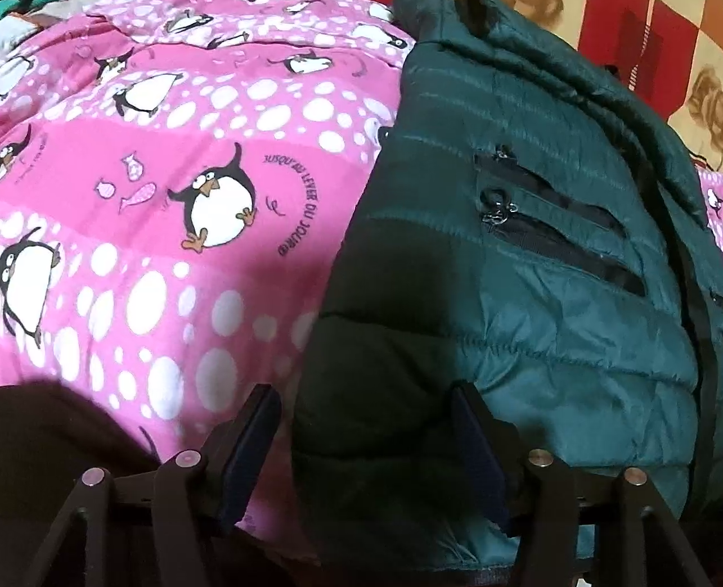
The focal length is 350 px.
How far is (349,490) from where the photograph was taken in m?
0.093

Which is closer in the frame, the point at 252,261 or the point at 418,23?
the point at 252,261

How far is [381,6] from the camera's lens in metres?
0.323

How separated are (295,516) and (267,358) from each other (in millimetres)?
59

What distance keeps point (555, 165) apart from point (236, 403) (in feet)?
0.702

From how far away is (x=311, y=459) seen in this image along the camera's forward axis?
9.6cm

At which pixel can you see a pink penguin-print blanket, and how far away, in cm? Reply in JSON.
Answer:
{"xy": [140, 193], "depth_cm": 13.8}

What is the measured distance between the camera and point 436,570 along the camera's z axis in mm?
87

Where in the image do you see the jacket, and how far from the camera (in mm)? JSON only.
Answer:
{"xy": [551, 283], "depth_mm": 127}

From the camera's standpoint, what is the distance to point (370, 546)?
8.8cm

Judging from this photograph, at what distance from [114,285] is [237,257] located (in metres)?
0.057

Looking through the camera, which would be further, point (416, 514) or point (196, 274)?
point (196, 274)

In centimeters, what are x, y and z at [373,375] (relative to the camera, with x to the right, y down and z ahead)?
(0.4, 2.5, 10.4)

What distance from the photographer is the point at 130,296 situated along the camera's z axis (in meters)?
0.119

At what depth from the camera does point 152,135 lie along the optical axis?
0.501 ft

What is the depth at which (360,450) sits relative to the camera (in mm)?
96

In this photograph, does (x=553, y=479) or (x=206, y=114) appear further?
(x=206, y=114)

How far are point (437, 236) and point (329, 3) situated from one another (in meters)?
0.340

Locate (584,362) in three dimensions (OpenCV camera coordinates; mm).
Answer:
(90, 27, 116)
